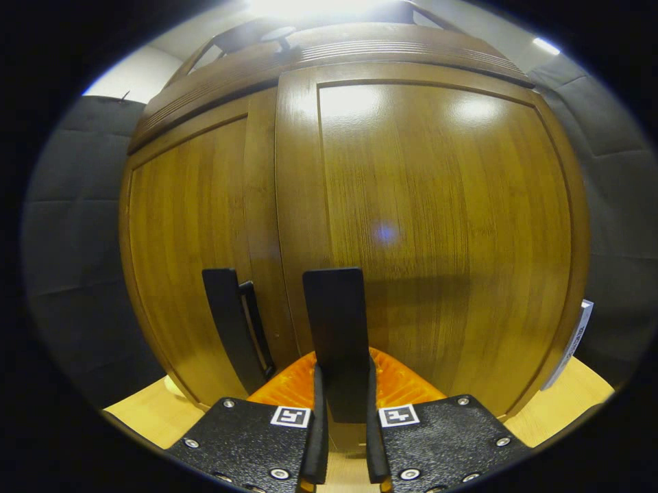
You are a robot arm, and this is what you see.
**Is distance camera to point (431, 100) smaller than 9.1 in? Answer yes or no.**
yes

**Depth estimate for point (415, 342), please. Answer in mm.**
approximately 132 mm

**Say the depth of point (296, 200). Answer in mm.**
approximately 138 mm

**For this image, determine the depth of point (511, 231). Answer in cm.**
approximately 11.1 cm

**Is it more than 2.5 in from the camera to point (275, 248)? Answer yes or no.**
yes

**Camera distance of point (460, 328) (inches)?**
approximately 4.9 in

